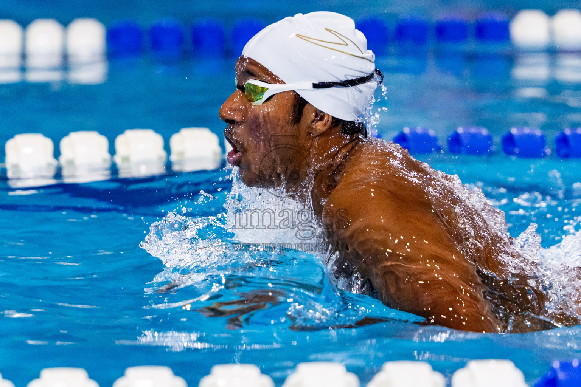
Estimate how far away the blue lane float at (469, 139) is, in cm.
888.3
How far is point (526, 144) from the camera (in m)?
8.891
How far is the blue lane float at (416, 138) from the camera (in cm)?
871.1
